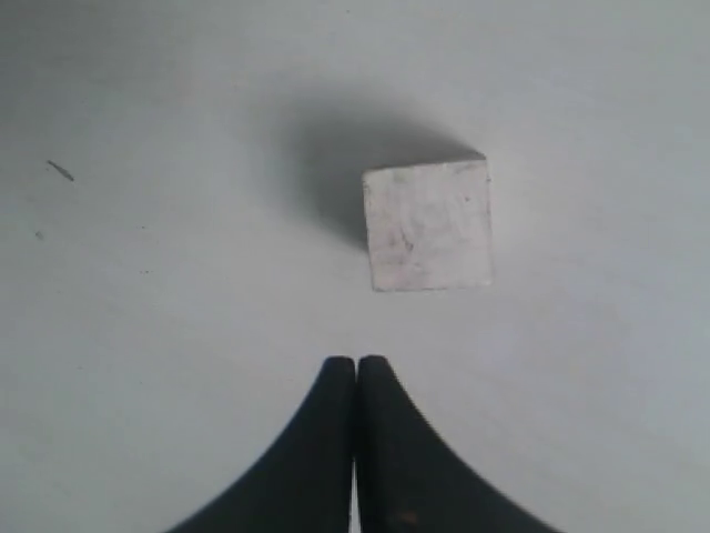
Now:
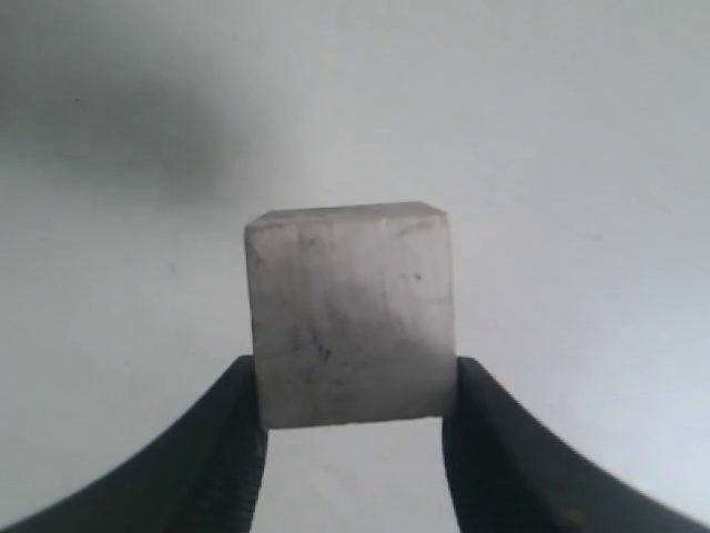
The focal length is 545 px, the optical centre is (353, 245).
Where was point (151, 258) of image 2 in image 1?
[298, 205]
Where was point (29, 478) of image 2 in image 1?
[231, 387]
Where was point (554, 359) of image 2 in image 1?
[684, 263]
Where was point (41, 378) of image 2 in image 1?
[231, 308]
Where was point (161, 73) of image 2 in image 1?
[288, 51]
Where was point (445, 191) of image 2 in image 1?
[548, 110]
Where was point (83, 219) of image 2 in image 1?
[246, 180]
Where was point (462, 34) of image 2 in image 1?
out of view
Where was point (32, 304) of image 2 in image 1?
[218, 251]
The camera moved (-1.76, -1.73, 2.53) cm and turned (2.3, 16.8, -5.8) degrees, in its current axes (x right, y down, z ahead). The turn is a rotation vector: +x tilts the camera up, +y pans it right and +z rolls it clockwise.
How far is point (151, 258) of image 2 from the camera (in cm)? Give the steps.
In image 1: (298, 205)
Lens distortion: small
With the camera's turn undone = (298, 205) rotated by (-2.3, -16.8, 5.8) degrees = (131, 211)
Disparity in y = 211 - 258 = -47 px
Pixels from centre = 211 - 245 = -34 px
Depth = (focal length * move down - pixels from centre * move ahead) / disparity = (545 * (-1.73) - (-34) * 2.53) / (-47) = (-942.85 - (-86.02)) / (-47) = -856.83 / (-47) = 18.2 cm
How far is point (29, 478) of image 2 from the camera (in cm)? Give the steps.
In image 1: (231, 387)
Lens distortion: small
With the camera's turn undone = (231, 387) rotated by (-2.3, -16.8, 5.8) degrees = (25, 406)
Disparity in y = 406 - 478 = -72 px
Pixels from centre = 406 - 245 = 161 px
Depth = (focal length * move down - pixels from centre * move ahead) / disparity = (545 * (-1.73) - 161 * 2.53) / (-72) = (-942.85 - 407.33) / (-72) = -1350.18 / (-72) = 18.8 cm
